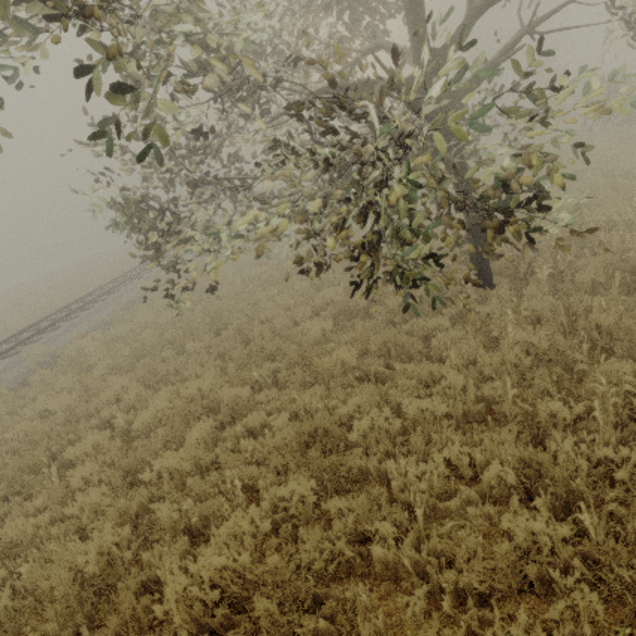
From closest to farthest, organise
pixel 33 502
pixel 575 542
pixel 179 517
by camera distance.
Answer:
pixel 575 542, pixel 179 517, pixel 33 502

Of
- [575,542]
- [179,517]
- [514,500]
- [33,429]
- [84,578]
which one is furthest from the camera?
[33,429]

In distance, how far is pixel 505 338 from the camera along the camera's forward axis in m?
6.79

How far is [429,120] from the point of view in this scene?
341 inches

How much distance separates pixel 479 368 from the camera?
6.47 m

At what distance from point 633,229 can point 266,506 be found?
9.47m

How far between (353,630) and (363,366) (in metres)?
4.32

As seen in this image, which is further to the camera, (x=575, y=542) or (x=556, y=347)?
(x=556, y=347)

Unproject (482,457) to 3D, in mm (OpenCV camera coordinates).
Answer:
(1789, 1510, 5009)

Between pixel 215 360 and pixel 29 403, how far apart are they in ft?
16.4

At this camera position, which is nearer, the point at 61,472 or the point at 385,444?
the point at 385,444

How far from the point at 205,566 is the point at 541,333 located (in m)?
5.11

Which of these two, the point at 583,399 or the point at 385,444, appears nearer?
the point at 583,399

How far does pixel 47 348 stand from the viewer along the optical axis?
16.2 metres

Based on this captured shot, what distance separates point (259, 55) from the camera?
10935mm

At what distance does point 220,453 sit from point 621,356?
211 inches

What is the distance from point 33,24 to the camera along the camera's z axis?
4728 mm

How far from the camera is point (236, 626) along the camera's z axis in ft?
14.6

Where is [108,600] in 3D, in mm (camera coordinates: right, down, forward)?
(-2288, 3116, 5331)

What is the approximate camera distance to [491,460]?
4979 millimetres

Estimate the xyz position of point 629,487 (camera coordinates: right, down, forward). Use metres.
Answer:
(3.00, 1.63, 4.37)

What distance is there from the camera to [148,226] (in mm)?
9829

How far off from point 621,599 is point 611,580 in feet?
1.12
